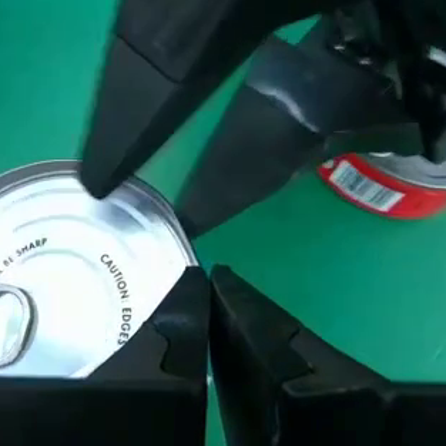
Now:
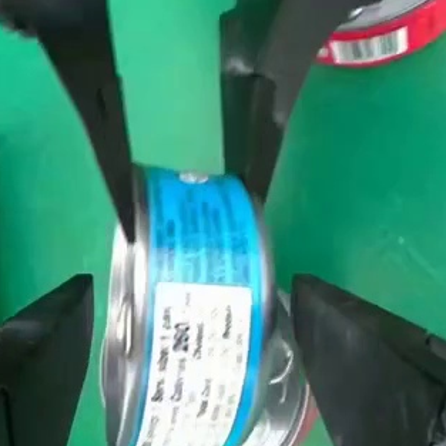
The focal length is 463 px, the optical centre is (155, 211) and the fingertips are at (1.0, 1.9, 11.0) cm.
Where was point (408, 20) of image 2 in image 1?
[407, 190]
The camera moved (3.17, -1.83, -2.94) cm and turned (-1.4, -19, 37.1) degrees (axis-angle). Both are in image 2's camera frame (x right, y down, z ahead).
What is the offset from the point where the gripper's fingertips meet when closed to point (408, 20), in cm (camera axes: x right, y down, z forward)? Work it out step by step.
Match in image 1: (407, 190)
Lens distortion: small
Corrected for the turn = (407, 190) rotated by (1.4, 19, -37.1) degrees = (555, -74)
Parallax in x = 555 - 408 = 147 px
Pixels from centre = 555 - 155 = 400 px
Depth = (focal length * move right - pixels from centre * move ahead) / parallax = (463 * 3.17 - 400 * (-2.94)) / 147 = (1467.71 - (-1176)) / 147 = 2643.71 / 147 = 18.0 cm
Right of the camera ~ 10.0 cm
Down from the camera ~ -7.5 cm
From the fingertips = (right, down, depth) - fingertips = (10.0, -7.5, 18.0) - (1.0, 1.9, 11.0) = (9.0, -9.4, 7.0) cm
Would closing now pinch that exact spot? no
